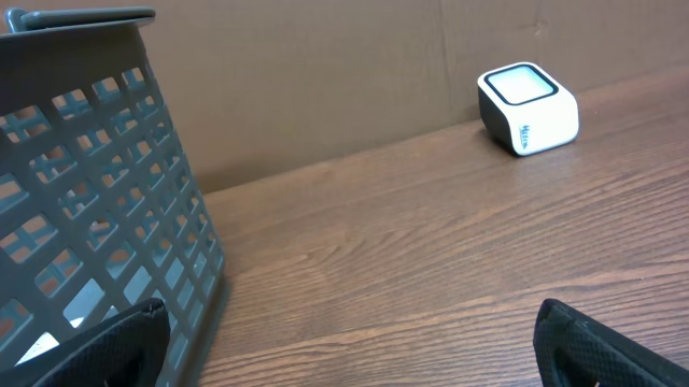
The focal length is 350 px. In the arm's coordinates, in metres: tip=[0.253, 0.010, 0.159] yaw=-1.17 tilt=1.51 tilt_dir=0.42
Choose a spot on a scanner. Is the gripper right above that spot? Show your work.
Scanner: pixel (528, 109)
Where the gripper would land: below the picture
Gap right in the picture ≈ 0.212 m
Gap up in the picture ≈ 0.374 m
Picture right, in the arm's axes = (cos(yaw), sin(yaw)) = (cos(-1.17), sin(-1.17)) = (0.390, -0.921)
Picture up, in the arm's axes = (-sin(yaw), cos(yaw)) = (0.921, 0.390)
Move = gap right * picture right + gap up * picture up = 0.212 * (0.390, -0.921) + 0.374 * (0.921, 0.390) = (0.427, -0.049) m
New position = tip + move = (0.253, 0.010) + (0.427, -0.049) = (0.680, -0.039) m
Length of the move = sqrt(0.427^2 + (-0.049)^2) = 0.430 m
Lined up (within 0.02 m)? 0.430 >= 0.02, so no
